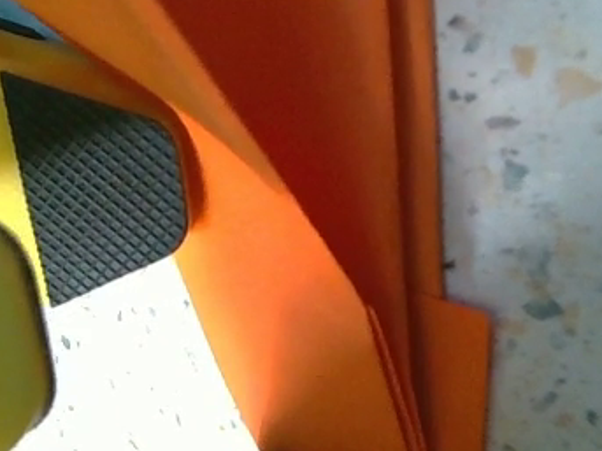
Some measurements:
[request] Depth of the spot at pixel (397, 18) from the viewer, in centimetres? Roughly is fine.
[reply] 6 cm
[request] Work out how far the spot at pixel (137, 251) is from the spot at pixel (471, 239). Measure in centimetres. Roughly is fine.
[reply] 4 cm
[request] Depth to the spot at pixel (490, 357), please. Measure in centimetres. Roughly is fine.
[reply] 6 cm
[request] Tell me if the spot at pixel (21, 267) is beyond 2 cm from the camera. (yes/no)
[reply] Yes
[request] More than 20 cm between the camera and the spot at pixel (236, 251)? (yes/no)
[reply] No
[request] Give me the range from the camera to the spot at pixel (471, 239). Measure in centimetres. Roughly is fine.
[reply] 6 cm
